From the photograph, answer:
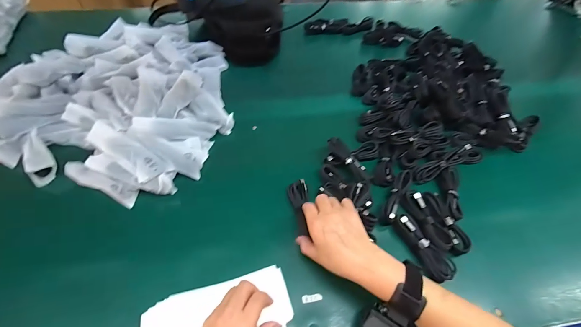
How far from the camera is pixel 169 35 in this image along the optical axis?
715 millimetres

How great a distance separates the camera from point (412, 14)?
2.109 metres

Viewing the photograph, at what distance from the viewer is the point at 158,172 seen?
0.473 meters

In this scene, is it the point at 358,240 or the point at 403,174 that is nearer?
the point at 358,240

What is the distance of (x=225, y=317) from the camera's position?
0.306 m

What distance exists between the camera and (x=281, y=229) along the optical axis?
62.0 centimetres

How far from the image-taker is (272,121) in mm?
638

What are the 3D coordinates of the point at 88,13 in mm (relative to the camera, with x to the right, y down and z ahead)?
(-786, -583, 1059)

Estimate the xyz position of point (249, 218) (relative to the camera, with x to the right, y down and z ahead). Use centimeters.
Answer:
(-9.1, 12.2, 60.8)

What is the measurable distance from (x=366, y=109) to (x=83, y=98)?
0.619m

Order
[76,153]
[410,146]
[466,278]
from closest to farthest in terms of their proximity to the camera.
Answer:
1. [410,146]
2. [76,153]
3. [466,278]

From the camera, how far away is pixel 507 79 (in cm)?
121.3

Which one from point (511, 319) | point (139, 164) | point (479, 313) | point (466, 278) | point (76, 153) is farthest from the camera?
point (466, 278)

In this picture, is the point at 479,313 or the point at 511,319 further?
the point at 511,319

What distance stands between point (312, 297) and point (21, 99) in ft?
2.220

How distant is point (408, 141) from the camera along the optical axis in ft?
1.740

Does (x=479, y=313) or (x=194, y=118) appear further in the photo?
(x=194, y=118)

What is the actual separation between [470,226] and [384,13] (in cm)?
195.9

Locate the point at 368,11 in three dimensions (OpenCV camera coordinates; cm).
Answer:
(64.9, -126.9, 227.3)

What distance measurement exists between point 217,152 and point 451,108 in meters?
0.501

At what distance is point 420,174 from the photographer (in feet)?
1.668

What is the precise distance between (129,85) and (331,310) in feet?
1.943

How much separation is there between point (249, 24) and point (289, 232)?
1.755 ft
